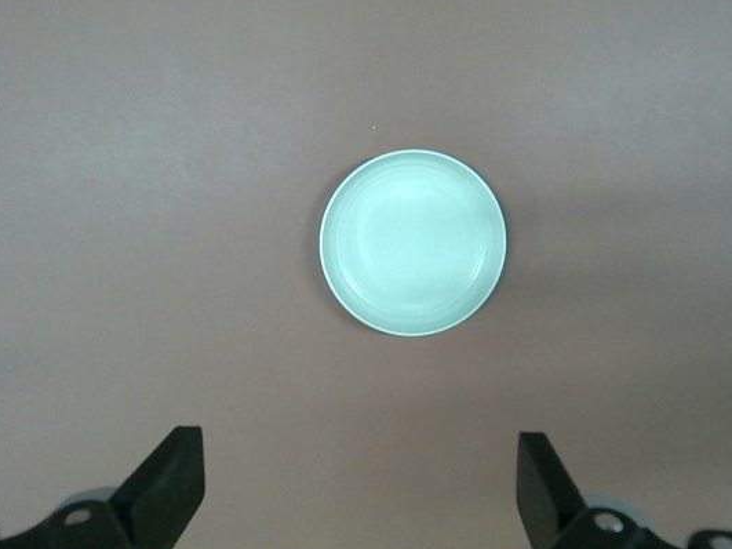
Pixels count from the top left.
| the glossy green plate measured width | 17.9 centimeters |
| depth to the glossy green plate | 53.3 centimeters |
